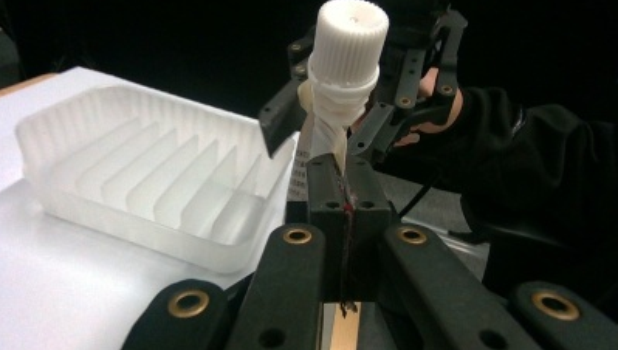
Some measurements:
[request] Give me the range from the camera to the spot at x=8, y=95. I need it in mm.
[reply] approximately 469 millimetres
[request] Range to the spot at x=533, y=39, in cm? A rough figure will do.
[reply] approximately 103 centimetres
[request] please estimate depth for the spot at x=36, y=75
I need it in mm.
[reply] approximately 1387 millimetres
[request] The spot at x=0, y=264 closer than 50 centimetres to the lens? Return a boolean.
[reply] true
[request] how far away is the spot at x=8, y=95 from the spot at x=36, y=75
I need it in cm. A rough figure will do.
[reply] approximately 121 centimetres
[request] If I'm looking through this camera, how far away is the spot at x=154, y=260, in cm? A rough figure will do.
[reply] approximately 31 centimetres
